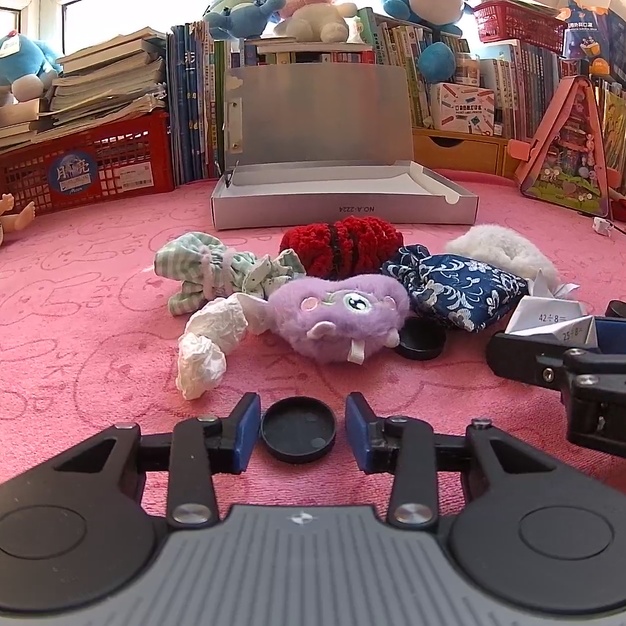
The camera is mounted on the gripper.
Input: Suppose the left side of the image were blacked out. Would the part of the red crate at (121,159) be hidden?
[A] no
[B] yes
Output: B
Input: Imagine arms parked at each side of the frame. Which arm, right or left, would need to stretch less to reach the red crate at (121,159)?
[A] left
[B] right
Output: A
